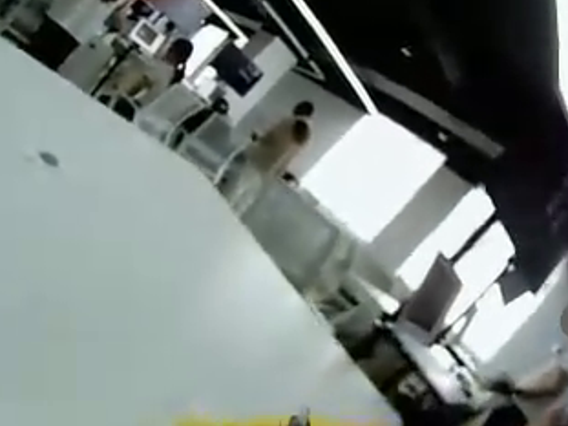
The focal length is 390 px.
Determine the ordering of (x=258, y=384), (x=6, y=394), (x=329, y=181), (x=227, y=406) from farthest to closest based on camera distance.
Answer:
(x=329, y=181), (x=258, y=384), (x=227, y=406), (x=6, y=394)

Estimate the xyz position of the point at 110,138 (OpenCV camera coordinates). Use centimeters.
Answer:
(-41.4, -18.1, 84.6)

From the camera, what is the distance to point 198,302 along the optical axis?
0.54m

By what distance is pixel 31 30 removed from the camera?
2.17 metres

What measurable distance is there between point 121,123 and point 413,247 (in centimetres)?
434.7

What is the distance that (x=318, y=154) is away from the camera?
19.067ft

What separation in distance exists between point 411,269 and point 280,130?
7.942 feet

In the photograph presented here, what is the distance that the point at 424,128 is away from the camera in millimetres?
5071

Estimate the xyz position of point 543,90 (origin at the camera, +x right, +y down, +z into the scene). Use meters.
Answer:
(2.034, -1.006, 2.454)

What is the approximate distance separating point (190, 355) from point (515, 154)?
816mm

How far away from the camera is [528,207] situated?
34.67 inches

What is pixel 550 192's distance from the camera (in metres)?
0.89

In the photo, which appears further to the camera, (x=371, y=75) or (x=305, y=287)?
(x=371, y=75)

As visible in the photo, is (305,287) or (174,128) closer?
(305,287)

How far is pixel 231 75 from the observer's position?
3.70m

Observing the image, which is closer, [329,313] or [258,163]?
[329,313]

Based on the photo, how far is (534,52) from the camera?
86.79 inches

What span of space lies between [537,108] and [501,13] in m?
0.99

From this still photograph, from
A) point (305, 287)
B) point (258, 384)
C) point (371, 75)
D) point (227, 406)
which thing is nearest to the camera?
point (227, 406)

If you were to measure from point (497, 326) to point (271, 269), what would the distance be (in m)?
3.97

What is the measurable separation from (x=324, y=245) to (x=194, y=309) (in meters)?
1.30

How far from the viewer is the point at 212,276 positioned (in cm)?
66.1

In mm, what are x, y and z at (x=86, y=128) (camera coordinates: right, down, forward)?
(-437, -190, 764)
